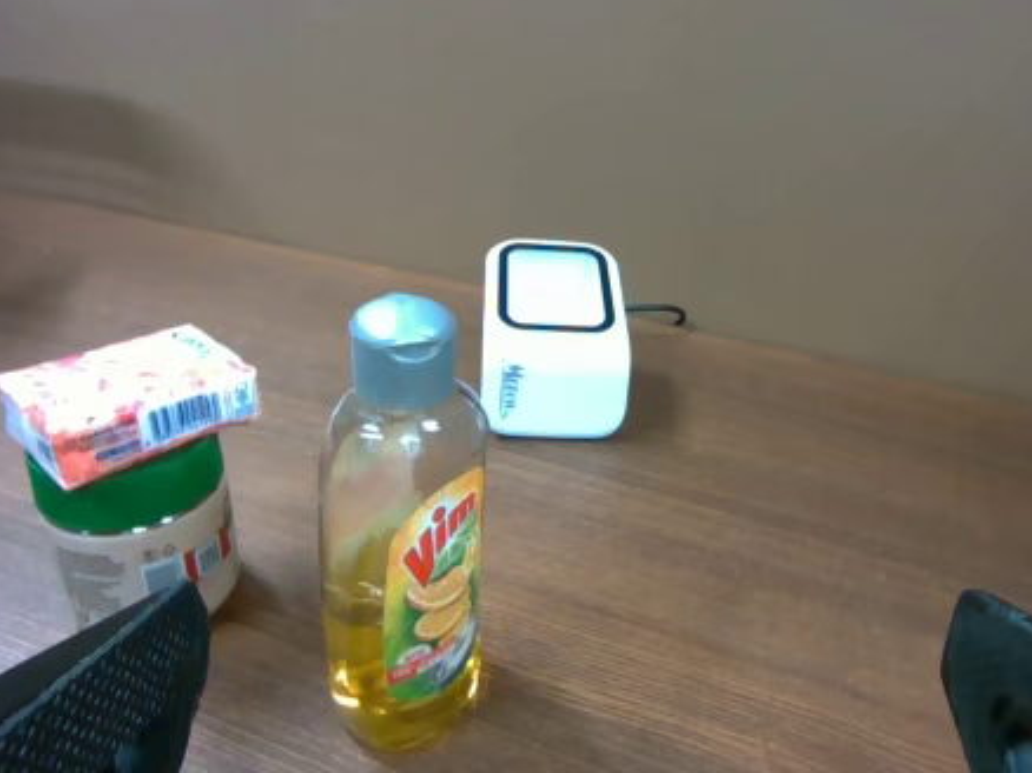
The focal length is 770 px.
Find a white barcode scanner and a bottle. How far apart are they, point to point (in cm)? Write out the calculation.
White barcode scanner: pixel (554, 375), depth ≈ 45.4 cm
Bottle: pixel (408, 430), depth ≈ 22.9 cm
Difference across the image ≈ 3.8 cm
Depth difference = 45.4 - 22.9 = 22.5 cm
Total distance = √(difference across the image² + depth difference²) = √(3.8² + 22.5²) = 22.8 cm
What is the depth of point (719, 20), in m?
0.541
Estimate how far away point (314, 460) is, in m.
0.430
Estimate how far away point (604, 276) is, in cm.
50.8
